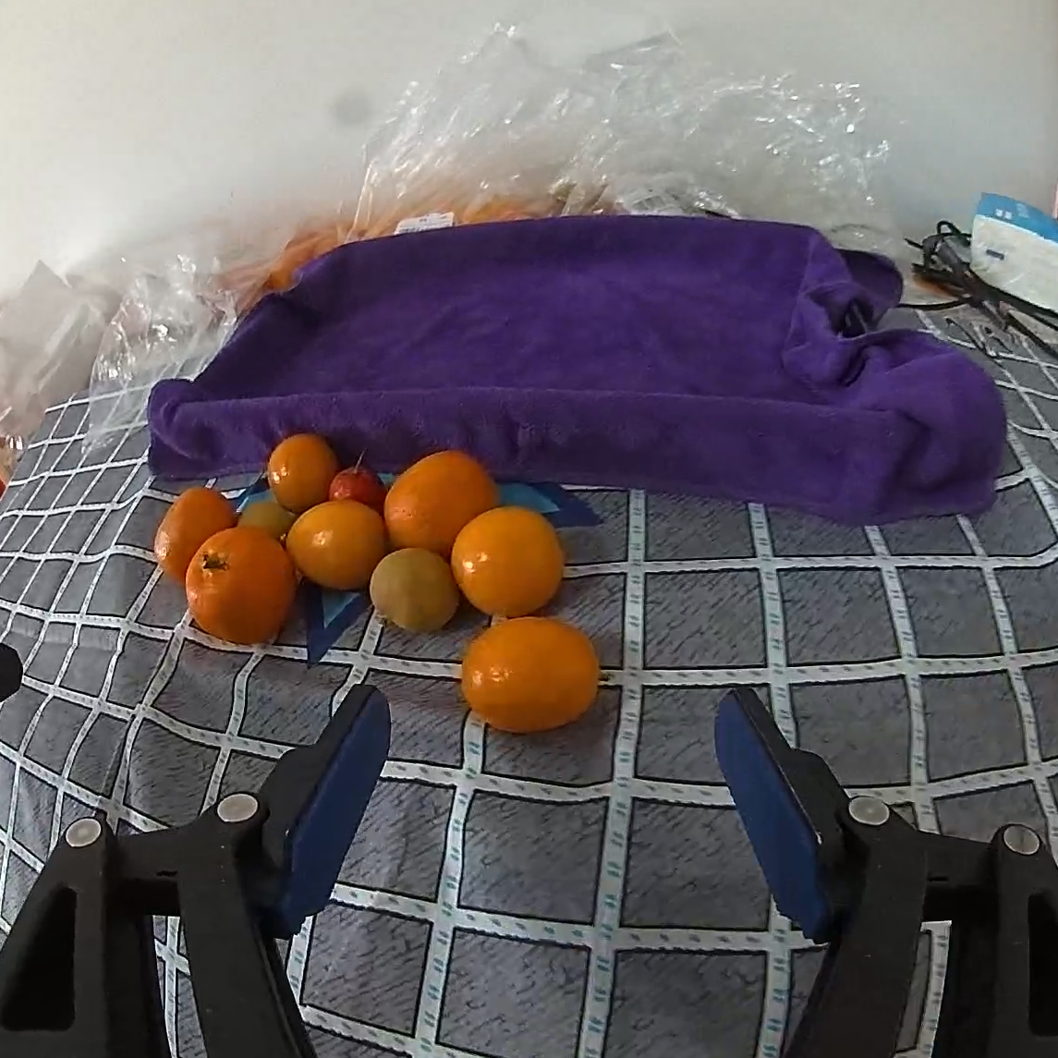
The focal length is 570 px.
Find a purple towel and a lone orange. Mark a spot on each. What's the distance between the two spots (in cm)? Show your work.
Purple towel: at (589, 354), depth ~ 26.4 cm
Lone orange: at (530, 673), depth ~ 14.1 cm
Offset across the image ~ 12.7 cm
Depth offset = 26.4 - 14.1 = 12.3 cm
Total distance = sqrt(offset across the image**2 + depth offset**2) = sqrt(12.7**2 + 12.3**2) = 17.7 cm
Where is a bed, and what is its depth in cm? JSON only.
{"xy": [958, 659], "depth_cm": 14.1}
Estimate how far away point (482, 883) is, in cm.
12.4
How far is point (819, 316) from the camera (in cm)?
21.0
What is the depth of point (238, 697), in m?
0.168
